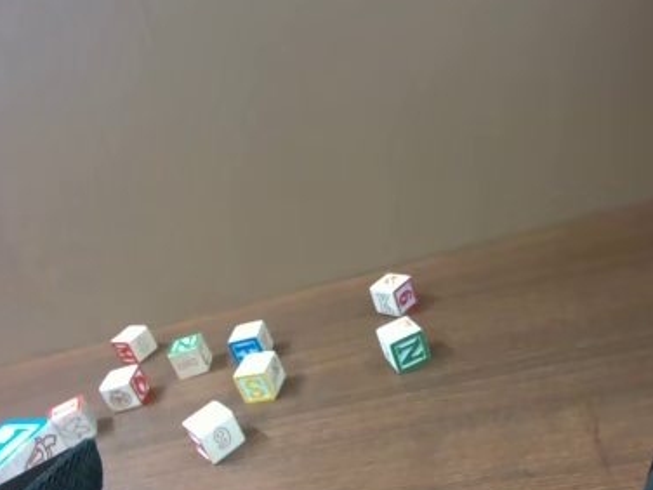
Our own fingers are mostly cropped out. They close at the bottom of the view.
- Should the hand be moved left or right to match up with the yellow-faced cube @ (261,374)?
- Left.
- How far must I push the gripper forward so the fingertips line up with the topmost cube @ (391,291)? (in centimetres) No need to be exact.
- 40 centimetres.
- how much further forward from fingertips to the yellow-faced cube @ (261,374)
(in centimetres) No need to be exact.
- 31 centimetres.
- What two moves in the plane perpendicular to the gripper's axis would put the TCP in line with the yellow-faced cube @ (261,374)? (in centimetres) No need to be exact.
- Left by 9 centimetres and down by 20 centimetres.
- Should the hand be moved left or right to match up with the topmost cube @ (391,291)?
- Right.
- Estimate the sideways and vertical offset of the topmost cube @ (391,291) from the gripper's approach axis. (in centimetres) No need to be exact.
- Right by 1 centimetre and down by 17 centimetres.
